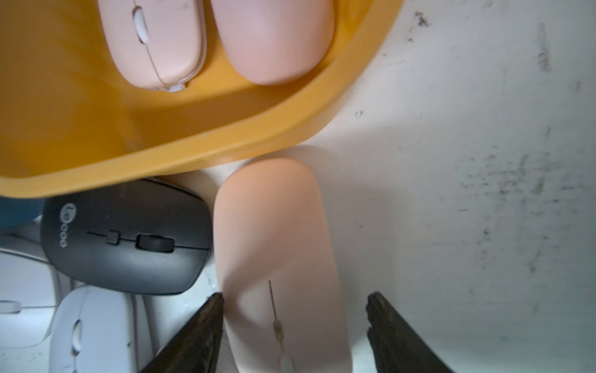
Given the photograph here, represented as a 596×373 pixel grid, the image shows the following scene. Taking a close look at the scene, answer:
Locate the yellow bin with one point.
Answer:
(97, 145)

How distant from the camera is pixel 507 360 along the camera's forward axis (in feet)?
0.310

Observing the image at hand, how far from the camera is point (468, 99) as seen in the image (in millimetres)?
100

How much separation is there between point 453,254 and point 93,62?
0.216 m

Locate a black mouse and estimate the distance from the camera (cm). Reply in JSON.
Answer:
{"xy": [129, 238], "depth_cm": 10.1}

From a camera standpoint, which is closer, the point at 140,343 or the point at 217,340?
the point at 217,340

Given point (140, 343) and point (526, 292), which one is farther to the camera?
point (140, 343)

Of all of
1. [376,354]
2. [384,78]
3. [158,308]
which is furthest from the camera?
[158,308]

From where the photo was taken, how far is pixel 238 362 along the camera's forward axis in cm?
9.1

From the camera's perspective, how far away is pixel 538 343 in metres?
0.092

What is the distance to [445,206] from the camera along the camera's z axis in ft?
0.330

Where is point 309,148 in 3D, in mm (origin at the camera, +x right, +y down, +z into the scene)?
(7, -18, 113)

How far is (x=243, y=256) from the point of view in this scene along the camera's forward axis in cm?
9.3

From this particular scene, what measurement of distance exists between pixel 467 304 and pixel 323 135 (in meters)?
0.102

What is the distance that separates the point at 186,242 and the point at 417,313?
0.118 m

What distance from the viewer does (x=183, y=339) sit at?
0.221 ft

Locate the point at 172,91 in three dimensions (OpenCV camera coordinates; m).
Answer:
(-0.073, -0.051, 0.122)

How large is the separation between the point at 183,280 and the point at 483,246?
0.478ft

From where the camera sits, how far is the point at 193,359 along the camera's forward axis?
0.069 meters
